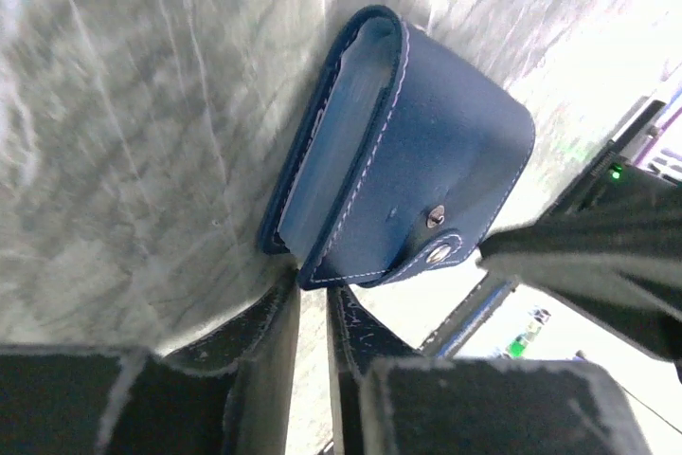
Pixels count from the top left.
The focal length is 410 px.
the card holder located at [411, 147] range from camera: 0.107 m
sideways offset of the card holder from fingertips: right 0.028 m
